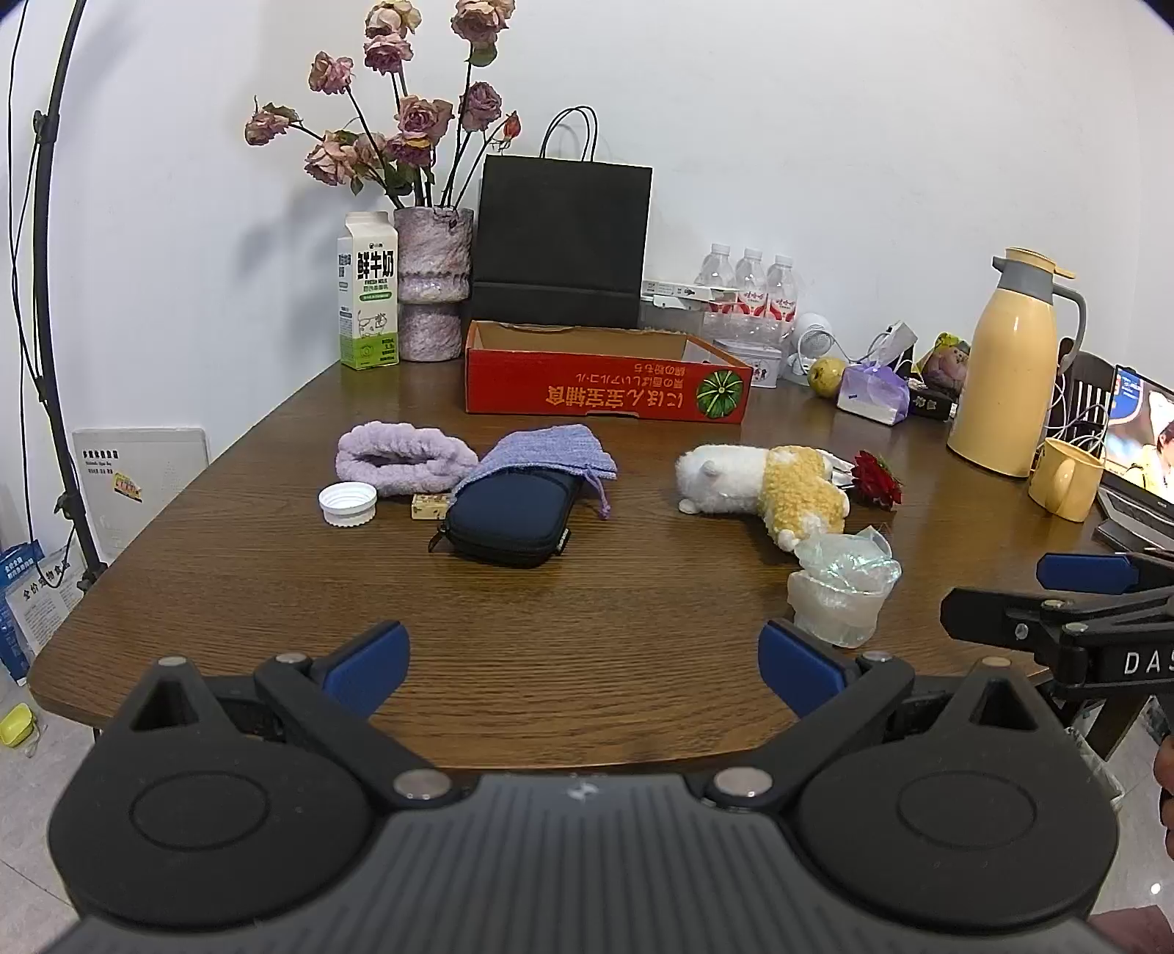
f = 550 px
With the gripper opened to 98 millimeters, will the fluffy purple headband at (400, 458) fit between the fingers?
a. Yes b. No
a
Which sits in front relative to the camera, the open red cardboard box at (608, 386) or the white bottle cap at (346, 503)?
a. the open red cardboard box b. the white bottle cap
b
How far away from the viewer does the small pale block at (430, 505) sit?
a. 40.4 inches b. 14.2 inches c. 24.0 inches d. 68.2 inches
b
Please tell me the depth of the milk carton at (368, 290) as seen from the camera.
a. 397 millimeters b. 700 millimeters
b
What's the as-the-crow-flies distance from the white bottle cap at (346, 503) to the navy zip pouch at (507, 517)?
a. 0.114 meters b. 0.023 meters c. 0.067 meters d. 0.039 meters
a
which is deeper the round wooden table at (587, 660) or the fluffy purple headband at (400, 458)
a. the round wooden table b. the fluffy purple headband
b
